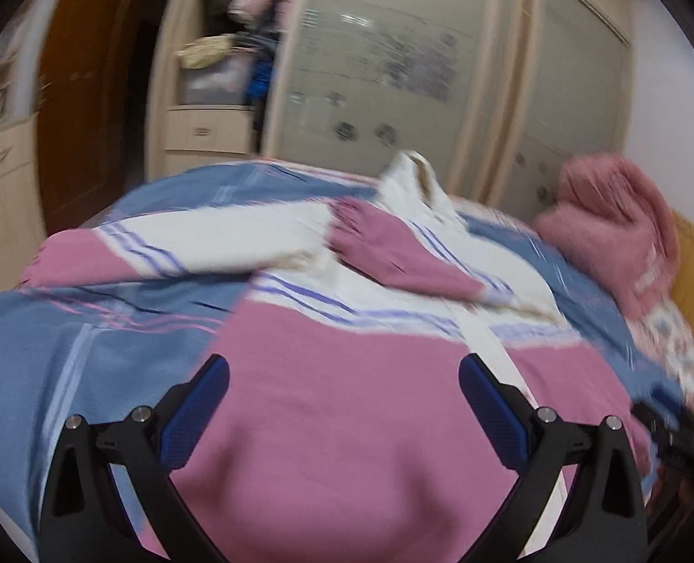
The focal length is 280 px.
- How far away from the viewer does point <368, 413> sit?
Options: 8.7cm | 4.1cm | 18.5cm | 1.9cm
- 18.5cm
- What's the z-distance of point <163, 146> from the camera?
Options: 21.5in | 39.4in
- 39.4in
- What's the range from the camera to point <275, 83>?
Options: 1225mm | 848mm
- 848mm
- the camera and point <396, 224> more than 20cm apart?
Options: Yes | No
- Yes
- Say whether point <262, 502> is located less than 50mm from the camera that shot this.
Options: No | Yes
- No
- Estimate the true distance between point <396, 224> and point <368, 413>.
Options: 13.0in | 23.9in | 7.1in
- 13.0in
